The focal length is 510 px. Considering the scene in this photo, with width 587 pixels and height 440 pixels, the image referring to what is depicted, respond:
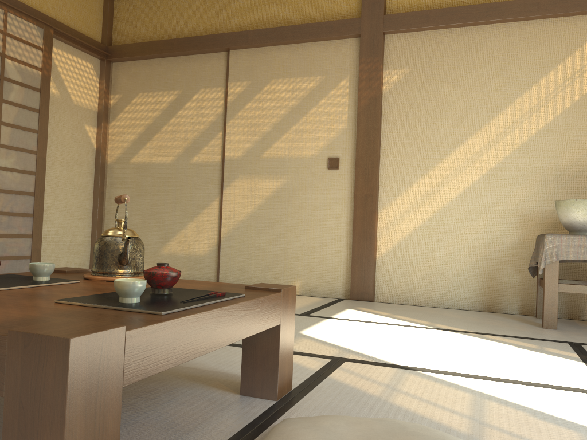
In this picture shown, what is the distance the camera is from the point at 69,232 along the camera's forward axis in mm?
4895

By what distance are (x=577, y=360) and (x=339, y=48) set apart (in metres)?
3.10

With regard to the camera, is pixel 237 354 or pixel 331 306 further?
pixel 331 306

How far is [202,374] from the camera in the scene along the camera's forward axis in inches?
72.7

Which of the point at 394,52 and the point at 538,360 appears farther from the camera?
the point at 394,52

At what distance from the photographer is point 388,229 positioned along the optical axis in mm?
4176

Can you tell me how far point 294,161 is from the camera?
14.8 feet

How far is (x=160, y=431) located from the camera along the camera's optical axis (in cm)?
131

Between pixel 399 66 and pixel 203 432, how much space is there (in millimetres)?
3586

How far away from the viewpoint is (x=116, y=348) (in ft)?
2.88

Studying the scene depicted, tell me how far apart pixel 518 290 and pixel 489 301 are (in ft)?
0.73

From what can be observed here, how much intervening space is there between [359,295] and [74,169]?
2.99 metres

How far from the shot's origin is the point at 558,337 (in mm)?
2873

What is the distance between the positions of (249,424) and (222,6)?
170 inches

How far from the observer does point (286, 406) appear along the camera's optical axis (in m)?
1.54

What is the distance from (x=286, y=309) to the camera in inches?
64.5

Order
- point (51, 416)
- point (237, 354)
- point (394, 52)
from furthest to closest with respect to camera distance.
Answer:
point (394, 52), point (237, 354), point (51, 416)

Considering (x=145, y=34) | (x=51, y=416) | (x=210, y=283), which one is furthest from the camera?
(x=145, y=34)

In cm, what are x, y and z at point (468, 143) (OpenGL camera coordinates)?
(137, 60, -399)

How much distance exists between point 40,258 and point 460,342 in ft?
12.2

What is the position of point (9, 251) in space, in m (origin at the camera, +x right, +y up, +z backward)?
(-2.33, -0.26, -4.17)

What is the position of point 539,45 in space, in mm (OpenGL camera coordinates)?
(1856, 1316, -3832)

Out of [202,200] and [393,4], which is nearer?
[393,4]
